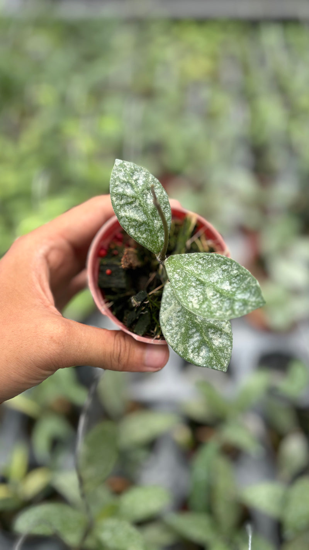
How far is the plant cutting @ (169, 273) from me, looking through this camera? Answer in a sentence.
Along the camera's viewing axis, the plant cutting @ (169, 273) is 21.6 cm out.
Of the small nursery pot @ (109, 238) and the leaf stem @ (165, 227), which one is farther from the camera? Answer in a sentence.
Between the leaf stem @ (165, 227) and the small nursery pot @ (109, 238), the one lying at greater depth is the small nursery pot.
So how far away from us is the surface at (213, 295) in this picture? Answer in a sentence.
From where the picture was taken, the surface at (213, 295) is about 20.5 cm away.
